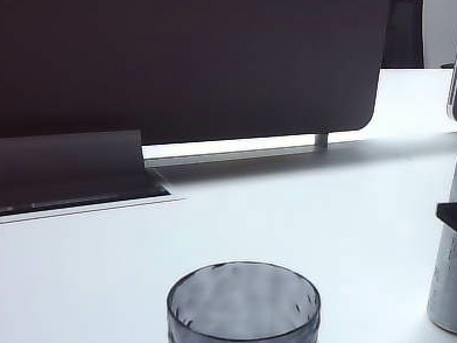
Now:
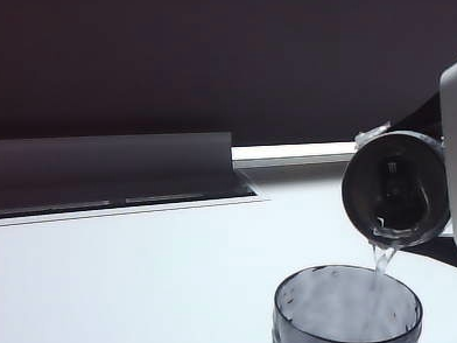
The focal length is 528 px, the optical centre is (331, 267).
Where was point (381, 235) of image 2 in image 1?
moved
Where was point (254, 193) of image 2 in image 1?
[168, 192]
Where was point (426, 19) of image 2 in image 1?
[335, 11]
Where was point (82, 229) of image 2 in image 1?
out of view
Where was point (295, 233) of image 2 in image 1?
[210, 232]
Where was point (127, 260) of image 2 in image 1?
[26, 270]
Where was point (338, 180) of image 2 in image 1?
[257, 175]
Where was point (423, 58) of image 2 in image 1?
[335, 51]
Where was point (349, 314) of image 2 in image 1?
[253, 310]
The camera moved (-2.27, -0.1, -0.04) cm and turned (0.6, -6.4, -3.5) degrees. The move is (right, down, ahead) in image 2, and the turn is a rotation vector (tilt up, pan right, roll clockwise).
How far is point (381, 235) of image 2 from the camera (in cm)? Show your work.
Same point in image 1: it moved, so can't triangulate
Depth ≈ 25.3 cm
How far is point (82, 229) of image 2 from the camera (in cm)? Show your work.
Same point in image 1: out of view, so can't triangulate
Depth ≈ 52.6 cm
